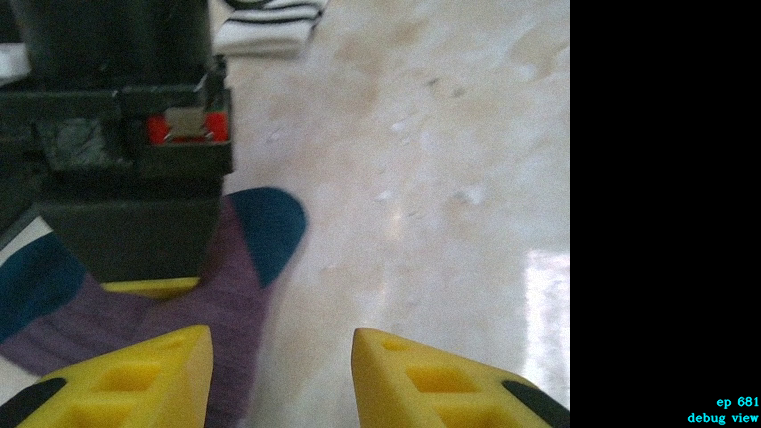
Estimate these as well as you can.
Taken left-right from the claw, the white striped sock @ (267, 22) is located 1 cm left.
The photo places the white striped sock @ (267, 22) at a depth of 27 cm.
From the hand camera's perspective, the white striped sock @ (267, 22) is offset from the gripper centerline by 9 cm up.
